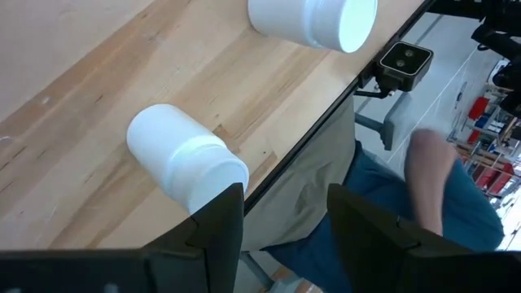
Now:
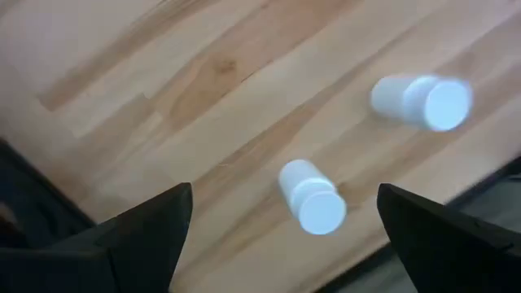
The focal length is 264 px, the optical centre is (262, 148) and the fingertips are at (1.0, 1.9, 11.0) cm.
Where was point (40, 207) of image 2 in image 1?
out of view
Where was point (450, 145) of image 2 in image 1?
[321, 63]
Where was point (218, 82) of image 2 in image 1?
out of view
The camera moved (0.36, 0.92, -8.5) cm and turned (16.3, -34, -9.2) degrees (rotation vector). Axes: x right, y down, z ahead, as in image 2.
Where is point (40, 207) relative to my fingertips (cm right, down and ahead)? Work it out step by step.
In image 1: out of view, so can't triangulate
Depth: about 21.7 cm
Right of the camera: about -18.5 cm
Down from the camera: about 4.9 cm
Offset = (right, down, depth) - fingertips = (-18.5, 4.9, 21.7) - (1.0, 1.9, 11.0) = (-19.5, 3.0, 10.7) cm
Between the fingers? no
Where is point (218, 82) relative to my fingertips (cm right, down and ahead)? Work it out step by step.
In image 1: out of view, so can't triangulate
Depth: about 22.9 cm
Right of the camera = (x - centre x) * depth / focal length = (218 - 262) * 22.9 / 264 = -3.8 cm
Down from the camera = (y - centre y) * depth / focal length = (82 - 148) * 22.9 / 264 = -5.7 cm
Offset = (right, down, depth) - fingertips = (-3.8, -5.7, 22.9) - (1.0, 1.9, 11.0) = (-4.8, -7.6, 11.9) cm
Between the fingers? no
